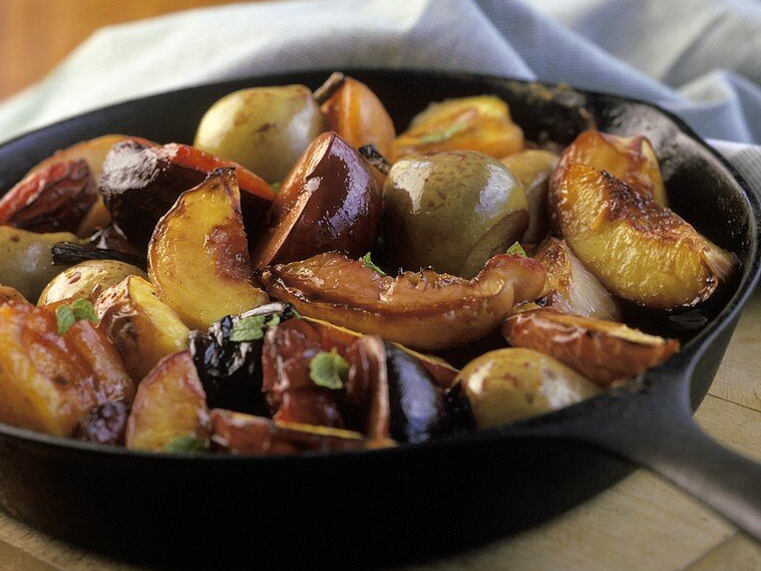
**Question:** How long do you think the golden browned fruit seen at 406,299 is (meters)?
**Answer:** 0.076

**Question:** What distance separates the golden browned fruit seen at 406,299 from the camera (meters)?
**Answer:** 0.574

